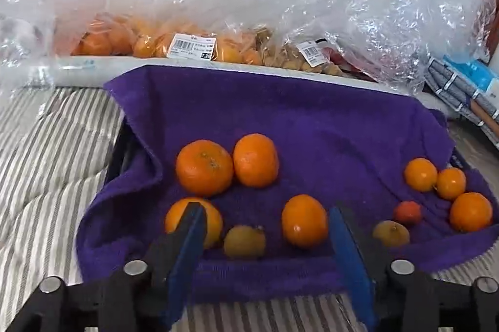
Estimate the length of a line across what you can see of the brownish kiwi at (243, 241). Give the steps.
Real span ~ 2.6 cm
Endpoints: (223, 241), (266, 241)
Span in pixels = 266 - 223 = 43 px
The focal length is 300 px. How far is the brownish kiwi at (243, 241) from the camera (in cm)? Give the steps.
Depth = focal length * real span / span in pixels = 300 * 2.6 / 43 = 18.1 cm
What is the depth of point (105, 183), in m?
0.16
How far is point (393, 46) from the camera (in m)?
0.38
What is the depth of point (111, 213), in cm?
14.9
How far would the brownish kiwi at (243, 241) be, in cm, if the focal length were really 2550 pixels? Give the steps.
Depth = focal length * real span / span in pixels = 2550 * 2.6 / 43 = 154.2 cm
